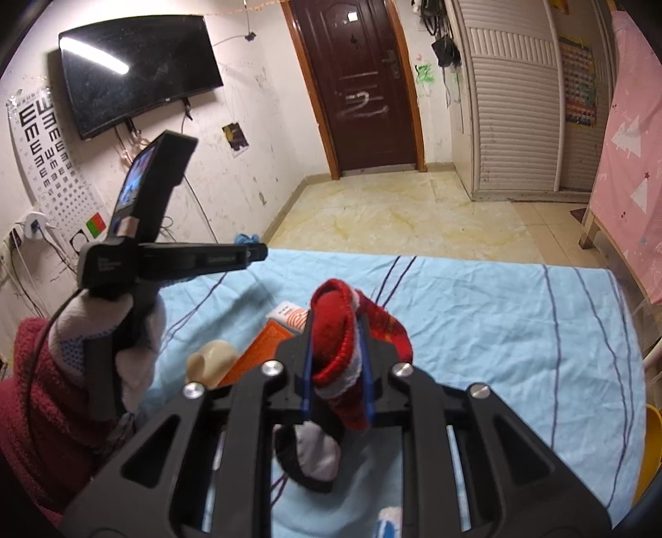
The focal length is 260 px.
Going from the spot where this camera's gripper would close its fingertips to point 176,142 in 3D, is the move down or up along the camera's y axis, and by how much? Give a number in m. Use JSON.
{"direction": "up", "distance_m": 0.118}

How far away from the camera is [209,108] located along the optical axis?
1171 millimetres

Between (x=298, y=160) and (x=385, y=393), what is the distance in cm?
253.6

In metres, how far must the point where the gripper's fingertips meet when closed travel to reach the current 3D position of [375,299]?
0.11

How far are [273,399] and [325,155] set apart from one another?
2.46 meters

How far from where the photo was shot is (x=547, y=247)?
3.696 ft

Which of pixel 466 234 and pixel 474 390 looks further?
pixel 466 234

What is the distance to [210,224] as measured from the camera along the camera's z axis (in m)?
1.26

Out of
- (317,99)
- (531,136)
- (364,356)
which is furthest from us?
(317,99)

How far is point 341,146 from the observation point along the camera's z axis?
223.5 centimetres

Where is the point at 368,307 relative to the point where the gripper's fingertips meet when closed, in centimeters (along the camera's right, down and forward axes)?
(1.5, -1.4, -1.0)

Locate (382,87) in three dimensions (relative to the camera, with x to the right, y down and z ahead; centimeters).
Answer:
(40.2, -148.0, 178.5)

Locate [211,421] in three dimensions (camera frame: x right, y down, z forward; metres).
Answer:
(-0.039, 0.050, 0.062)

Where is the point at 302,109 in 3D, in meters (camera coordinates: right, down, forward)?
(-0.296, -1.368, 2.001)

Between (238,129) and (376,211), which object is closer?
(238,129)

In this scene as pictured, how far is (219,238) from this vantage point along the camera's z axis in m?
1.33

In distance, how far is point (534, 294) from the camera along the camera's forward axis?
179 mm

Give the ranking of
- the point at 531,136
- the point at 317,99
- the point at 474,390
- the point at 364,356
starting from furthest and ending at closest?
the point at 317,99 → the point at 531,136 → the point at 364,356 → the point at 474,390

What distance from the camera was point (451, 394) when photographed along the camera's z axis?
0.07 metres

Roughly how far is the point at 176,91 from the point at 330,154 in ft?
5.21

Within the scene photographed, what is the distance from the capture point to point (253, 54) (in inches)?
59.38

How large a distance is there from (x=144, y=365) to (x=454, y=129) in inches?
87.10

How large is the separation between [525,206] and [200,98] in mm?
2255

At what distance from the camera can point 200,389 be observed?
0.212 feet

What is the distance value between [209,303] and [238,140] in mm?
1547

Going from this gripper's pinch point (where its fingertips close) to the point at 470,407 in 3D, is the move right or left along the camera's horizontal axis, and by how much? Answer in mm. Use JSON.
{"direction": "right", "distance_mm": 39}

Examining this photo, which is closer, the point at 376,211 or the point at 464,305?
the point at 464,305
